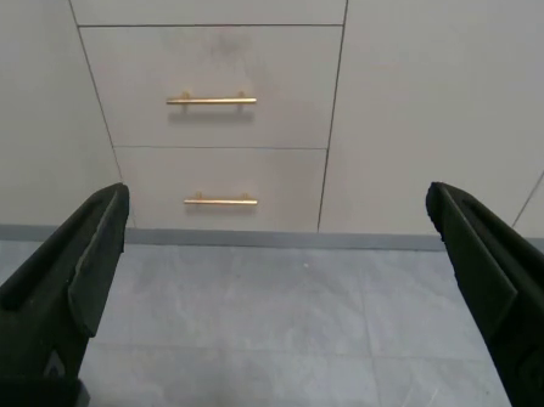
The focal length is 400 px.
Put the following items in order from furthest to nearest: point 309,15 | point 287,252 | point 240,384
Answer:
point 287,252
point 240,384
point 309,15

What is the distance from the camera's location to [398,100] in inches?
26.34

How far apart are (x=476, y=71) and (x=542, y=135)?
20.0 cm

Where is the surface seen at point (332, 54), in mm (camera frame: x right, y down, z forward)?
(93, -231, 615)

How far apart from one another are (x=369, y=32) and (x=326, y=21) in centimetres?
6.6

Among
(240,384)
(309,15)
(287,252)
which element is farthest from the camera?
(287,252)

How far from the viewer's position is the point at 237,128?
0.71 meters

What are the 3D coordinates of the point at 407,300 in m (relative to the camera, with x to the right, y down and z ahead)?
(0.295, 0.213, 0.882)

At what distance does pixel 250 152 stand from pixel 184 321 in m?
0.38

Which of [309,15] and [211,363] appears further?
[211,363]

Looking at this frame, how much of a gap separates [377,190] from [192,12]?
0.47 metres

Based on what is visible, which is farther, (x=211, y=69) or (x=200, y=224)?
(x=200, y=224)

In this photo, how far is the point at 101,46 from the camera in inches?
23.89

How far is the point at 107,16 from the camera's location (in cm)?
57.6

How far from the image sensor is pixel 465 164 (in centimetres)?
76.4

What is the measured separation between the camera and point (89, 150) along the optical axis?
2.438 ft

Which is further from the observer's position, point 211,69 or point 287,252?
point 287,252

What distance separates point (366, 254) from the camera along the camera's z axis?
3.192 ft

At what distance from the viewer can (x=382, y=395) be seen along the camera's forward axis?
73.0cm

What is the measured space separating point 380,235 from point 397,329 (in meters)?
0.22

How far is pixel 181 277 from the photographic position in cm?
90.8

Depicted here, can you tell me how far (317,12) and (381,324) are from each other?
613 mm

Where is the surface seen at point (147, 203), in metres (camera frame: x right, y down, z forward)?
(-0.266, 0.000, 0.838)
